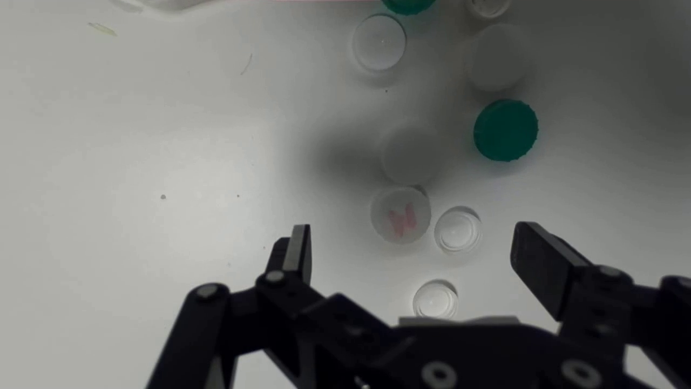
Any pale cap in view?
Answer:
Yes
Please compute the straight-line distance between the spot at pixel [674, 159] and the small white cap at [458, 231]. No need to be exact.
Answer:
Roughly 7in
